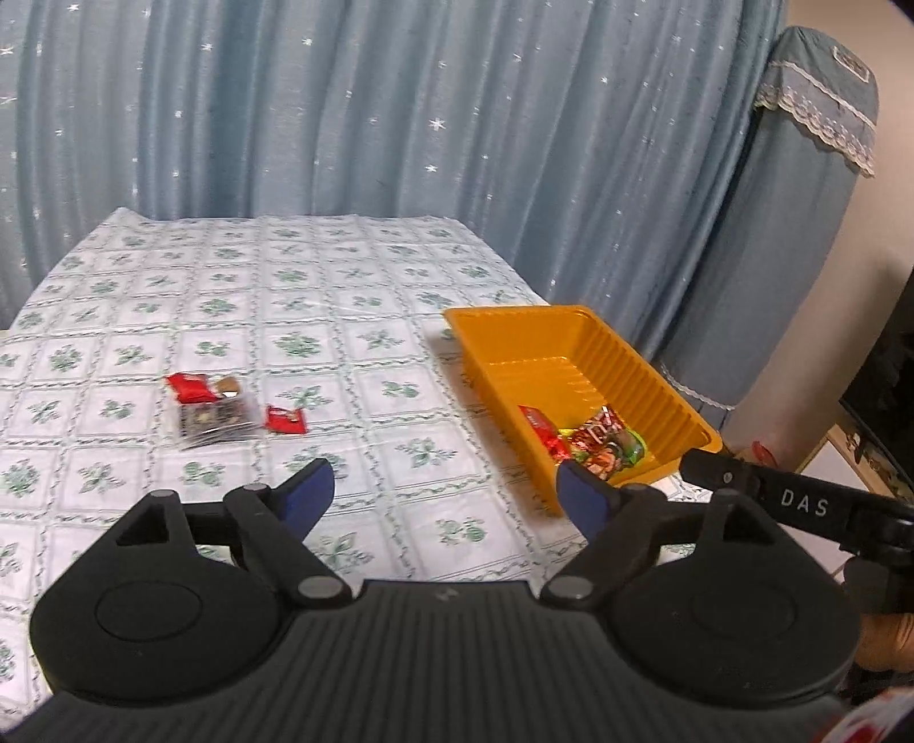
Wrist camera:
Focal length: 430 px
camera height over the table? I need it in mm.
about 296 millimetres

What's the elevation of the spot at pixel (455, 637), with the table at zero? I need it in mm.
about 237 millimetres

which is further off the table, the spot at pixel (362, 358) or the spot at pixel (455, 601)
the spot at pixel (455, 601)

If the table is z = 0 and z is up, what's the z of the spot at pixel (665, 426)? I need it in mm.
about 38 millimetres

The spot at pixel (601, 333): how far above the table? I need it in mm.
about 56 millimetres

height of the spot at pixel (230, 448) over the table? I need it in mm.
about 0 millimetres

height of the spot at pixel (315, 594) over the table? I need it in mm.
about 229 millimetres

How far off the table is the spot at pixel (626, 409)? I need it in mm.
about 15 millimetres

